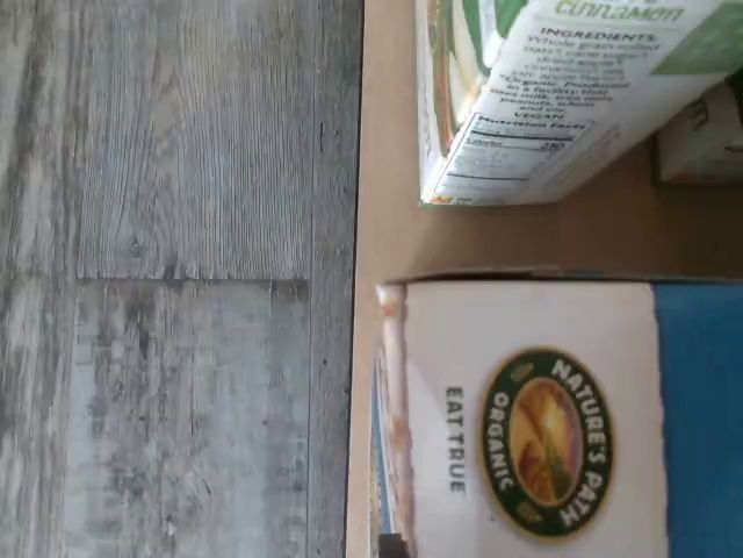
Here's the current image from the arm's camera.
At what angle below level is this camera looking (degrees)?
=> 83
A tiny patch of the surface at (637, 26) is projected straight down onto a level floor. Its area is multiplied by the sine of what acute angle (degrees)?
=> 0
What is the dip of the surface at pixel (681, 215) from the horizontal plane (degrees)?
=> 0
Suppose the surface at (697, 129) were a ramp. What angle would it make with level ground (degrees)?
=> 90
